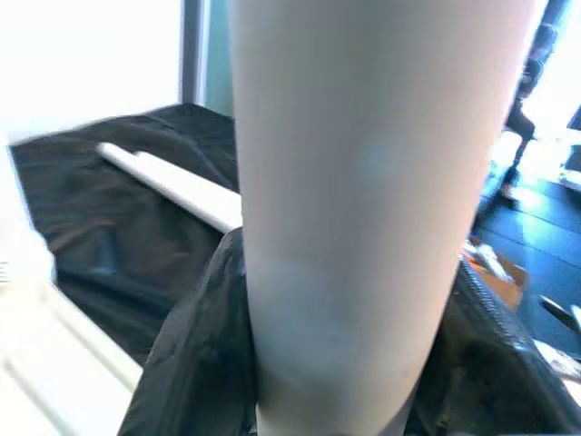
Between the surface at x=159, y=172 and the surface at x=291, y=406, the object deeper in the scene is the surface at x=159, y=172.
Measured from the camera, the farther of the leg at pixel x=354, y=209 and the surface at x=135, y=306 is the surface at x=135, y=306.
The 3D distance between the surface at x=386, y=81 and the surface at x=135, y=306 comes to 15 inches.
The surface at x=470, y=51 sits 2 inches from the camera.
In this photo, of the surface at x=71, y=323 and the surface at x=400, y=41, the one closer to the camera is the surface at x=400, y=41.
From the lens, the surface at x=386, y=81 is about 2 inches away.
